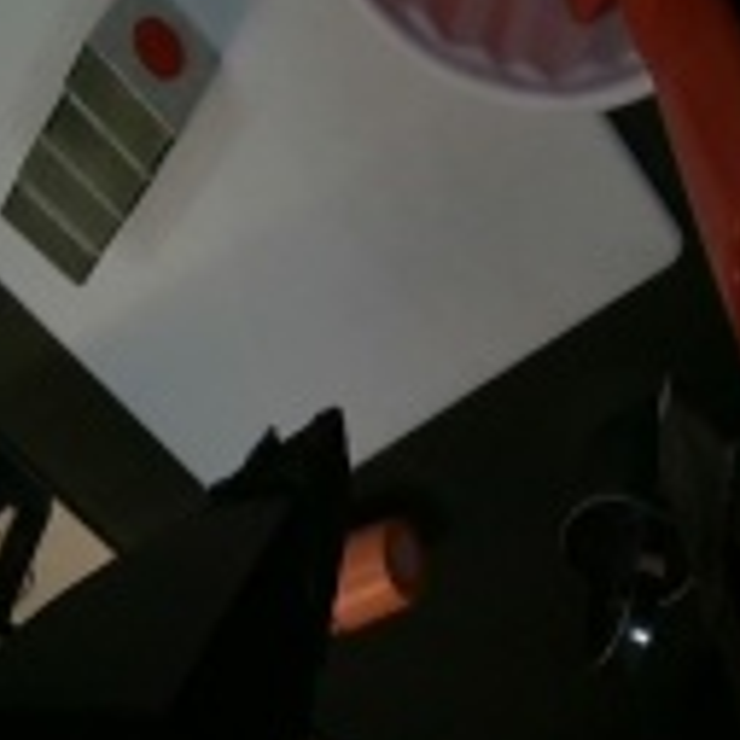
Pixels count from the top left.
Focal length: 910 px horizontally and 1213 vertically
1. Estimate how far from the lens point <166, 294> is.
15.7 inches
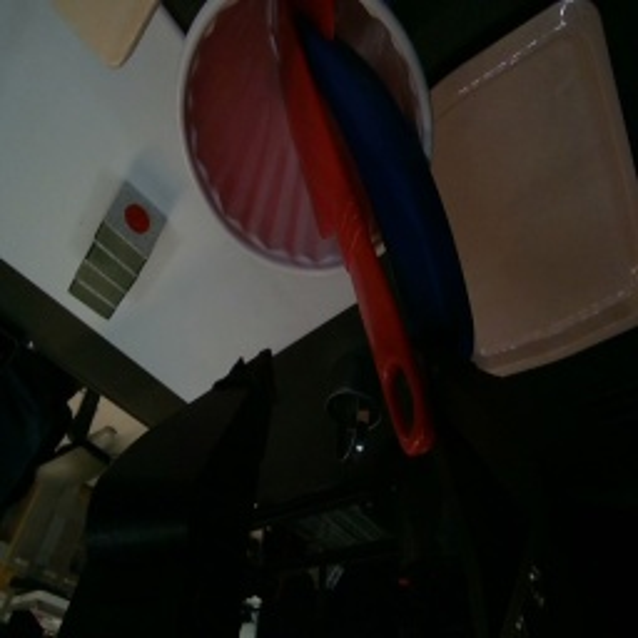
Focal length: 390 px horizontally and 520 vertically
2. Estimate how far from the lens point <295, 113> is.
7.9 inches
